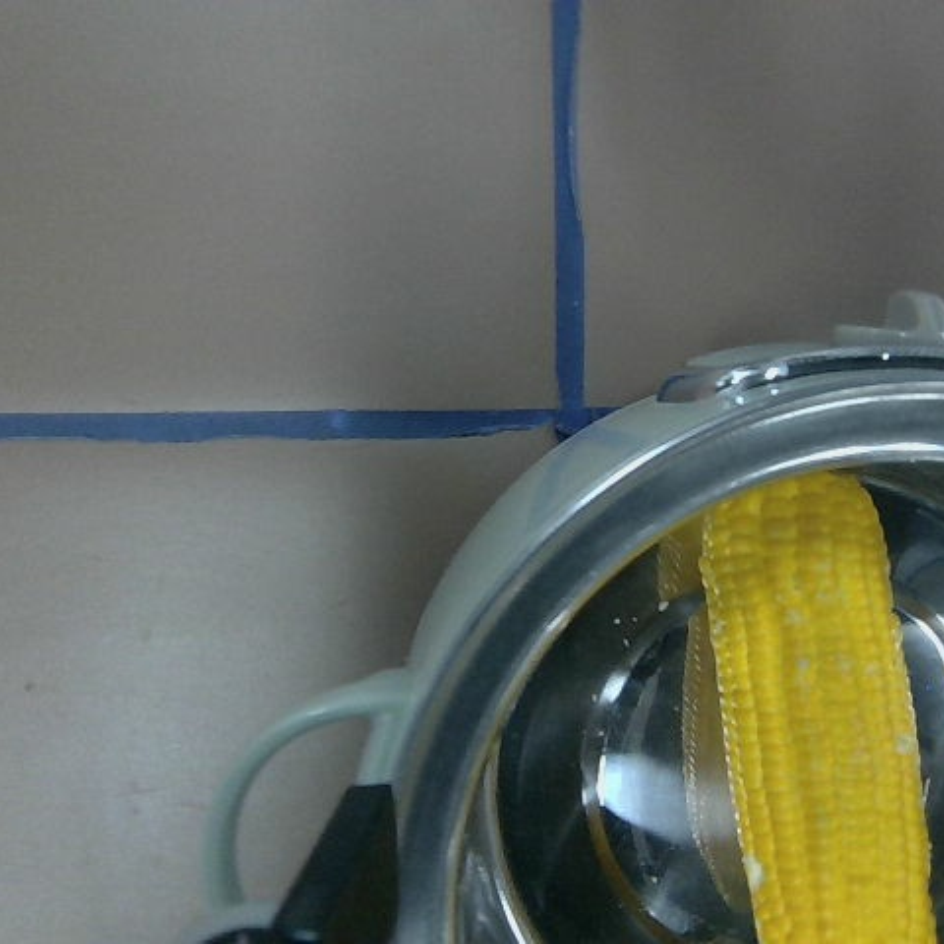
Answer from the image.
(1) Does the extended centerline of the gripper come within 0.031 metres of the corn at (819, 728)?
Solution: no
(2) Still short of the corn at (819, 728) after the jaws advance 0.06 metres straight ahead?
Solution: yes
